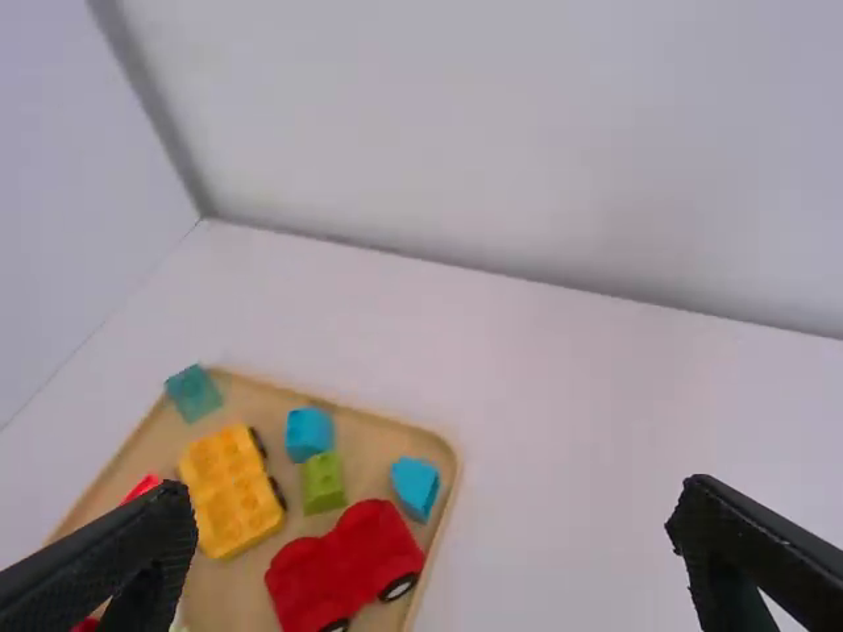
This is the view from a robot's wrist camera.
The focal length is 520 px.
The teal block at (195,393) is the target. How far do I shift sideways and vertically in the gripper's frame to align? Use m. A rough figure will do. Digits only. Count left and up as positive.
[0.20, -0.17]
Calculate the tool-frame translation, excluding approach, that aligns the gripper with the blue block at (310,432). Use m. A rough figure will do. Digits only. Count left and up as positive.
[0.09, -0.17]
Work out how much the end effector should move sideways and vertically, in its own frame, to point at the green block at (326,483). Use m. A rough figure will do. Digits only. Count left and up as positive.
[0.08, -0.19]
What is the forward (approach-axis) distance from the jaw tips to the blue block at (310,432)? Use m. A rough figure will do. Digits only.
0.24
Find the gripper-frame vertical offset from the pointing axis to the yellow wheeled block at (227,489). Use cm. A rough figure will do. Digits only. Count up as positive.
-20
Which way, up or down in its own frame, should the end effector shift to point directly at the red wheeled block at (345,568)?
down
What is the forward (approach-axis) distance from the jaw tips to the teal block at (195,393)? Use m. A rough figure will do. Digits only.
0.29
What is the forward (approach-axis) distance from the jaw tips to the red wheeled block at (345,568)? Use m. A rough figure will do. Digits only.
0.15
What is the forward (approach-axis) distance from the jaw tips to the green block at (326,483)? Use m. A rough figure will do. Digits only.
0.21
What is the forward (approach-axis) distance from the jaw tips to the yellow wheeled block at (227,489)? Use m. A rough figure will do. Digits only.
0.21
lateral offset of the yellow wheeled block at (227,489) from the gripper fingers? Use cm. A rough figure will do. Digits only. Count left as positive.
15
